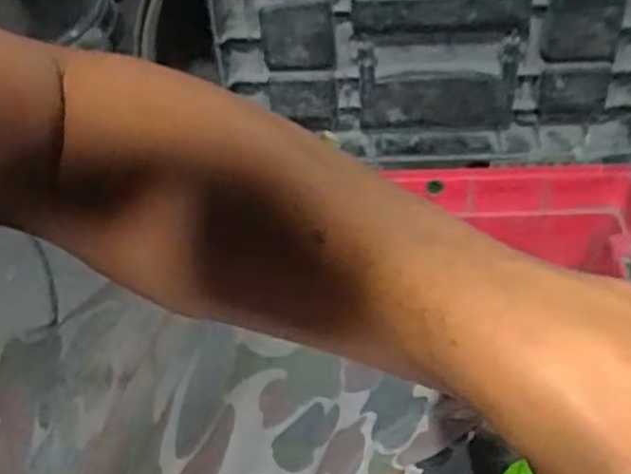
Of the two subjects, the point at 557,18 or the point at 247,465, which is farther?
the point at 557,18

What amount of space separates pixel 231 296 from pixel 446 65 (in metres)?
0.55

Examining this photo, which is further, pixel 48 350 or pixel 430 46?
pixel 430 46

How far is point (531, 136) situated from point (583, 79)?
8.4cm

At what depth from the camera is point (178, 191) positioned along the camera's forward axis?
0.22 meters

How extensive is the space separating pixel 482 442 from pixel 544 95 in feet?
1.15

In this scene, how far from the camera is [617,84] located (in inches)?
27.01

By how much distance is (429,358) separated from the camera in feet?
0.54

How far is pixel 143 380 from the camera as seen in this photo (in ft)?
0.84

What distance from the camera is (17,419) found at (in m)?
0.28

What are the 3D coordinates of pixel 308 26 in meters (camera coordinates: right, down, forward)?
(-0.006, -0.201, 0.689)

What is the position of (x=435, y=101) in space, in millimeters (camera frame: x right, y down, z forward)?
(121, -136, 713)

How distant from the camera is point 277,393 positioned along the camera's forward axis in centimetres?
25.8

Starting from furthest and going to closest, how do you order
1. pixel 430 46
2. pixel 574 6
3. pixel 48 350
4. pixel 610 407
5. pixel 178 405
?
pixel 430 46, pixel 574 6, pixel 48 350, pixel 178 405, pixel 610 407

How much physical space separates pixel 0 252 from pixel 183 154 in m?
0.77

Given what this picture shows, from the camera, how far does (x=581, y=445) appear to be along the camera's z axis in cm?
13.6

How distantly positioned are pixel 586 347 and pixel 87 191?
0.17 m

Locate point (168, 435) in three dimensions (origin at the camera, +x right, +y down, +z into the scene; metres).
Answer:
(-0.052, 0.070, 0.250)

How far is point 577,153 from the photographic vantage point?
2.386 feet

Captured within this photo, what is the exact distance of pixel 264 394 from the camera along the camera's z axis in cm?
25.5

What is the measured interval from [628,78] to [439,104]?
0.18 m

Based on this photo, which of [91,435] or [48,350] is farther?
[48,350]

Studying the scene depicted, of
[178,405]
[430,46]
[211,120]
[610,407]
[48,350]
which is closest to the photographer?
[610,407]
